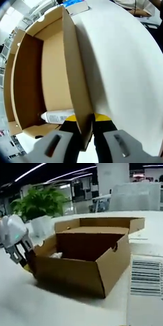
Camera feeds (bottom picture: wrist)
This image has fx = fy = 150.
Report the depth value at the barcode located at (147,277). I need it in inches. 3.5 in.
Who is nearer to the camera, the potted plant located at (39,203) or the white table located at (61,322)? The white table.
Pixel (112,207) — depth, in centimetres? 129.7 cm.
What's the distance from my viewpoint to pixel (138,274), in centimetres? 9.1 cm.
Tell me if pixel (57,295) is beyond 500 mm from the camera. No.
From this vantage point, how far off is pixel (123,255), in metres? 0.358 m.
